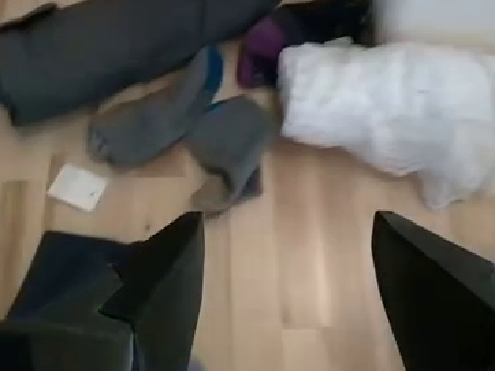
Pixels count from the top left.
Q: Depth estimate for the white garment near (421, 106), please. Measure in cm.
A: 39.3 centimeters
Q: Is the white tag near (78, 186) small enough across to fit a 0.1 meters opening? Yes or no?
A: Yes
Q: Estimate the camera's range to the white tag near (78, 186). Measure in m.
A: 0.430 meters
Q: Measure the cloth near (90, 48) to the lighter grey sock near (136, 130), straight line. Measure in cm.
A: 8.7 centimeters
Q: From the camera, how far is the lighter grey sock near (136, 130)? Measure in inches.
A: 17.1 inches
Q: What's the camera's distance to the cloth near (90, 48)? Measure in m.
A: 0.414 meters
